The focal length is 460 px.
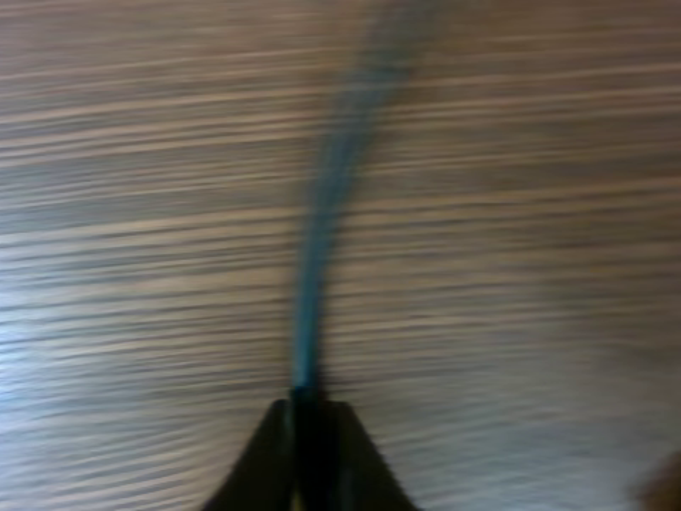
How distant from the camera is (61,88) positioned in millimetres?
98

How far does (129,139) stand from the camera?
0.099 metres

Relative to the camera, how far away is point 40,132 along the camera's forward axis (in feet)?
0.317

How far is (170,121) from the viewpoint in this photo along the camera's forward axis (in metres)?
0.101

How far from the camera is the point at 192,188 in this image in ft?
0.329

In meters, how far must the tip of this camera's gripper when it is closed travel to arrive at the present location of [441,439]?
0.030

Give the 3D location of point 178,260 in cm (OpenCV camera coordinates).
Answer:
(-3.6, 0.1, 9.9)

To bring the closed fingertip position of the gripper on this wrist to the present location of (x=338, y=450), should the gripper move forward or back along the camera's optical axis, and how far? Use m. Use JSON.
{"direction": "back", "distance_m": 0.024}

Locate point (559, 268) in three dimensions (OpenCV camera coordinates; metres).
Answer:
(0.051, 0.003, 0.110)

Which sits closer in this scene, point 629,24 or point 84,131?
point 84,131

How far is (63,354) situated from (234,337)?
0.119 ft

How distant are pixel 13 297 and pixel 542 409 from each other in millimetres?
119

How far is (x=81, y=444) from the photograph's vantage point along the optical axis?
93 mm

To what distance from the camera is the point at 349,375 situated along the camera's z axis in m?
0.102

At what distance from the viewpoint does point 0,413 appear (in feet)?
0.299

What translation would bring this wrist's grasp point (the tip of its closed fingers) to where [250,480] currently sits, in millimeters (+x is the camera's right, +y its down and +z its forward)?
(-6, -5, -34)

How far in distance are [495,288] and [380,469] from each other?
57 millimetres

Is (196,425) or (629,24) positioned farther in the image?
(629,24)

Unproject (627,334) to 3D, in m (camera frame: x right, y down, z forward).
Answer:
(0.067, 0.018, 0.111)

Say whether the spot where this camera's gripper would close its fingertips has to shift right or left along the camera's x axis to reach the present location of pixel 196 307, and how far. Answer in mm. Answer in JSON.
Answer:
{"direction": "left", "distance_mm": 25}

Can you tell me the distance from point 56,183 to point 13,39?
3.5 cm

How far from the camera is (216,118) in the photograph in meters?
0.102

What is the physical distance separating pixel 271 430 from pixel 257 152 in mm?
59

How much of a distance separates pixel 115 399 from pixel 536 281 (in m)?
0.098
